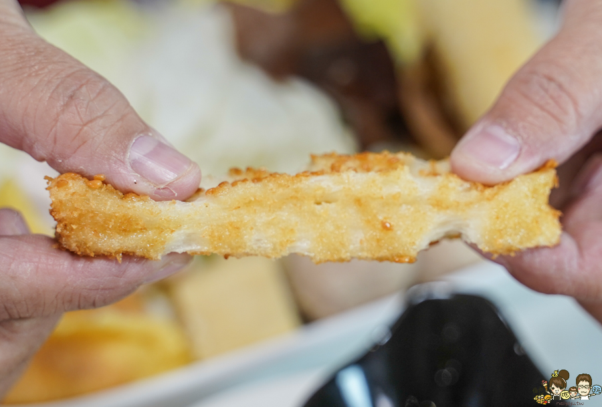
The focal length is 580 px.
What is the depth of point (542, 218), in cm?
12.1
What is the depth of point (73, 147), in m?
0.117
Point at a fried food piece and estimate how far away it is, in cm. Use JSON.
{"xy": [312, 212], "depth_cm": 12.0}
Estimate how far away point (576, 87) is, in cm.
12.6
